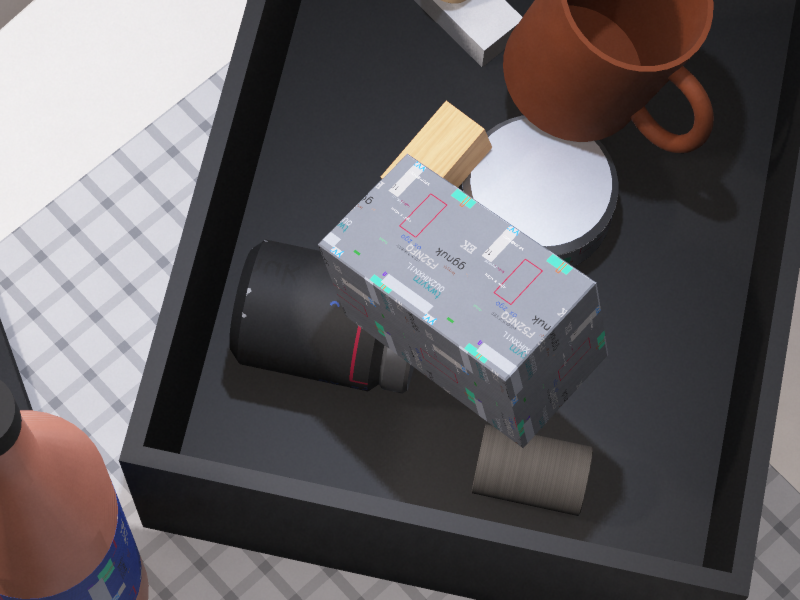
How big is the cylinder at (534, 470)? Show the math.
True span ≈ 5.7 cm
Opposite edges: (478, 458), (587, 482)
Apparent span = √((587 - 478)² + (482 - 458)²) = 112 px
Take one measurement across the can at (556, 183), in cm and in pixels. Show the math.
True span ≈ 8.1 cm
Opposite edges: (488, 136), (610, 220)
Apparent span = √((610 - 488)² + (220 - 136)²) = 148 px
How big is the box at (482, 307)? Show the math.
True span ≈ 14.0 cm
Opposite edges: (351, 210), (582, 382)
Apparent span = √((582 - 351)² + (382 - 210)²) = 288 px
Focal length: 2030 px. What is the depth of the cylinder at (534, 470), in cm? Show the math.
Depth = focal length × true span / apparent span = 2030 × 5.7 / 112 = 103.3 cm
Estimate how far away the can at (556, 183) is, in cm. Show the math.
Depth = focal length × true span / apparent span = 2030 × 8.1 / 148 = 111.1 cm
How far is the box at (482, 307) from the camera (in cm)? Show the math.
Depth = focal length × true span / apparent span = 2030 × 14.0 / 288 = 98.7 cm
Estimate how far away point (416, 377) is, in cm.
109.8
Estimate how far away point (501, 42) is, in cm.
115.9
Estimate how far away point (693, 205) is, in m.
1.138
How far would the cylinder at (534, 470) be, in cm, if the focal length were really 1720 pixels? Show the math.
Depth = focal length × true span / apparent span = 1720 × 5.7 / 112 = 87.5 cm
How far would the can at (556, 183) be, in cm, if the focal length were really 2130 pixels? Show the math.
Depth = focal length × true span / apparent span = 2130 × 8.1 / 148 = 116.6 cm
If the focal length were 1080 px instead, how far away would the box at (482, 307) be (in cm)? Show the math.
Depth = focal length × true span / apparent span = 1080 × 14.0 / 288 = 52.5 cm
